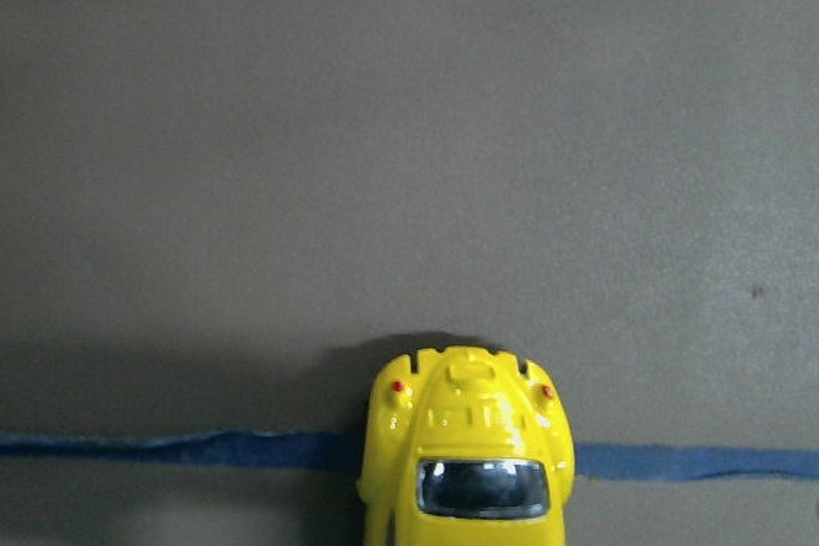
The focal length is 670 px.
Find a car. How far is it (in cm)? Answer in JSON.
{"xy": [465, 484], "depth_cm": 13.1}
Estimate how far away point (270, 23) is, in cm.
14.8
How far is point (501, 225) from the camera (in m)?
0.158
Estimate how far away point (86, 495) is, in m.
0.165
